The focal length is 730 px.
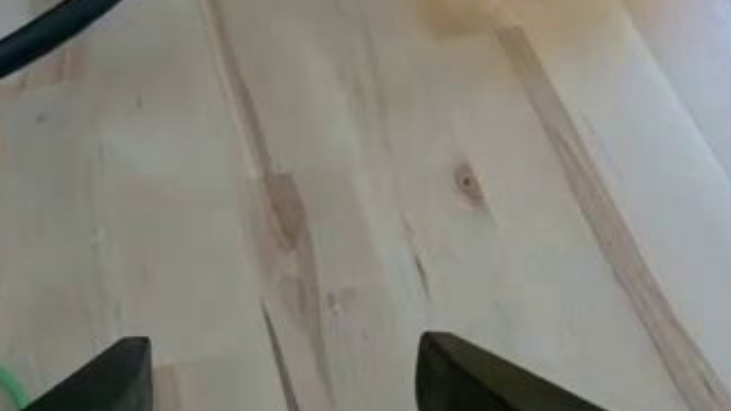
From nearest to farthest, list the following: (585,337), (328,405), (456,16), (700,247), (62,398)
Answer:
1. (62,398)
2. (328,405)
3. (585,337)
4. (700,247)
5. (456,16)

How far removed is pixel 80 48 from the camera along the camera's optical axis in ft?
0.978

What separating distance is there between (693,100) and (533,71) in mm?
61

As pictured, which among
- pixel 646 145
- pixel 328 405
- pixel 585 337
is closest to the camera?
pixel 328 405

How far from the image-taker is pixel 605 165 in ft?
0.962

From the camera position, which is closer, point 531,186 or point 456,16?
point 531,186

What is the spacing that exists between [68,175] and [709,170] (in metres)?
0.238

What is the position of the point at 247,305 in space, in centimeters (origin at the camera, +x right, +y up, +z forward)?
(-4.1, -3.4, 24.8)

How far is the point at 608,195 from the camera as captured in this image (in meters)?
0.286

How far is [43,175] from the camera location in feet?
0.870

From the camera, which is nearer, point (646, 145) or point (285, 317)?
point (285, 317)

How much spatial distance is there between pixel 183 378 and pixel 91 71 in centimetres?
13.9

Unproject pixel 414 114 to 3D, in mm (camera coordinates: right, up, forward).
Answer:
(17, 35, 297)

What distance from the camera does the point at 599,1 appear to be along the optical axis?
0.337 metres

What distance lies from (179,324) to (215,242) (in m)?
0.033

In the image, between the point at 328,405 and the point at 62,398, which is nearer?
the point at 62,398

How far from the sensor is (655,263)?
273mm

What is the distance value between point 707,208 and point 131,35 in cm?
23.1

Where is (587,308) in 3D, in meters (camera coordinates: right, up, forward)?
(0.073, -0.035, 0.262)

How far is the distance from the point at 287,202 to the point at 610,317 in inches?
4.57

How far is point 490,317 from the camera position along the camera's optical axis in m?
0.256

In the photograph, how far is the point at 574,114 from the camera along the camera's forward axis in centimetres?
30.5

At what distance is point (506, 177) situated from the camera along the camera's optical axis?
0.938 feet
